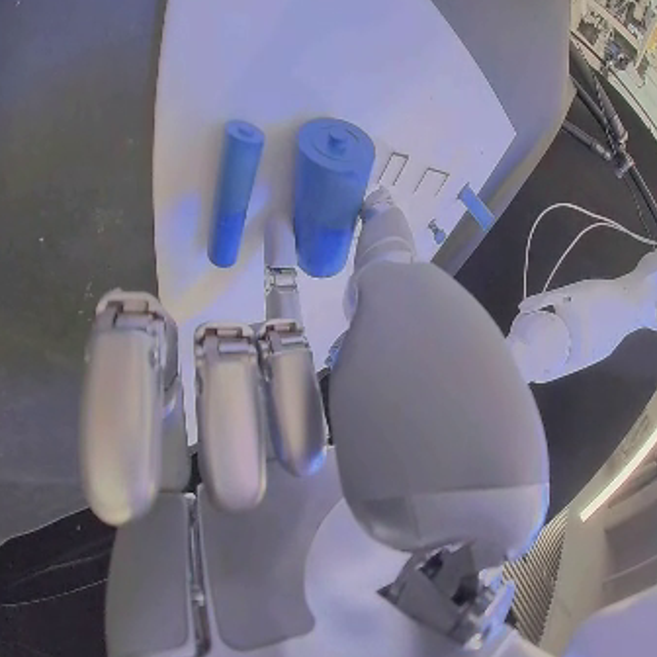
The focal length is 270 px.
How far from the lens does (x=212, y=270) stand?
4.99 inches

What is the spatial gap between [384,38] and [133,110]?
0.335ft

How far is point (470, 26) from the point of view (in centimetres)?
9.9

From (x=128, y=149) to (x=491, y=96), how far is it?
0.259 metres

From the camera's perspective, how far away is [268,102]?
8.2cm

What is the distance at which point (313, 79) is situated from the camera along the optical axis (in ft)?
0.277

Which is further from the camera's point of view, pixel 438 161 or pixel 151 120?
pixel 438 161

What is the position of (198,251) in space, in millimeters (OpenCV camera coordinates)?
(-61, -28, 112)

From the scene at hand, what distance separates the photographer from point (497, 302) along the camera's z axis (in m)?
0.715

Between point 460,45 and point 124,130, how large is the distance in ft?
0.574

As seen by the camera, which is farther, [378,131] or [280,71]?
[378,131]

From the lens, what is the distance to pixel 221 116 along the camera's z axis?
0.248 feet

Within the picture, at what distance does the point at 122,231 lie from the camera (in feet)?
0.273

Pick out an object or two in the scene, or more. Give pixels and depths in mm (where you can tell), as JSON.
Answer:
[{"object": "thin blue rod", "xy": [235, 190], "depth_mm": 87}, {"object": "thick blue cylinder", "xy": [333, 190]}]

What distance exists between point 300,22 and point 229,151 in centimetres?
4.4

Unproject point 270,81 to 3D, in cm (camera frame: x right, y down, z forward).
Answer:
(-2.1, -7.0, 7.6)

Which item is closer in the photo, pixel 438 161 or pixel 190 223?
pixel 190 223

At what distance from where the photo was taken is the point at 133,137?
6.4 centimetres
